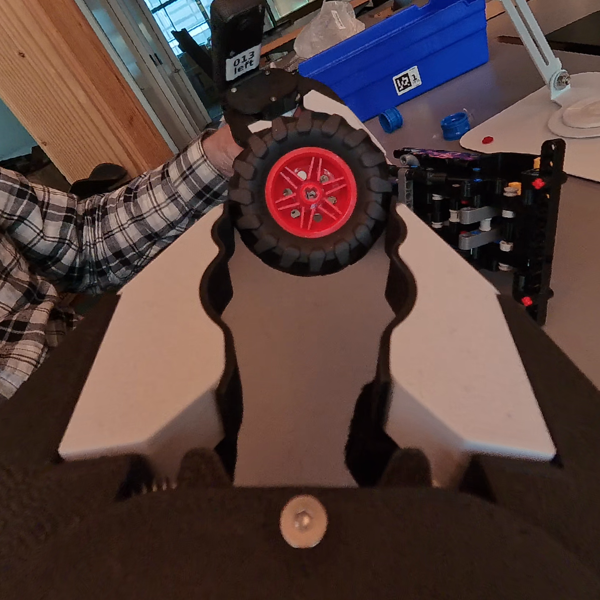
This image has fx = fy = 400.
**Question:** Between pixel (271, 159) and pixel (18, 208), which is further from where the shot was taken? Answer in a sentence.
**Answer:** Of pixel (18, 208) and pixel (271, 159), the more remote from the camera is pixel (18, 208).

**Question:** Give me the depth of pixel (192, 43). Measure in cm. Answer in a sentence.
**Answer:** By my estimate, pixel (192, 43) is 213.0 cm from the camera.

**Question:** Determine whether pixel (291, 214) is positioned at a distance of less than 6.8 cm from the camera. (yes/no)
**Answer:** no

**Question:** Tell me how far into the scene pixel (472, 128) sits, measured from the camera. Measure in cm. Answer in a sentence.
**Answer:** Pixel (472, 128) appears at a camera distance of 43.5 cm.

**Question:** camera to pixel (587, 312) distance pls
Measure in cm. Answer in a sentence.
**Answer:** Measured from the camera, pixel (587, 312) is 22.0 cm away.

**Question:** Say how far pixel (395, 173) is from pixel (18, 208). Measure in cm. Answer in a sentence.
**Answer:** The actual distance between pixel (395, 173) and pixel (18, 208) is close to 41.1 cm.

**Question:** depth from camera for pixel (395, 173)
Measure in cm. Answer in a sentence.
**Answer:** Relative to the camera, pixel (395, 173) sits at a depth of 29.2 cm.

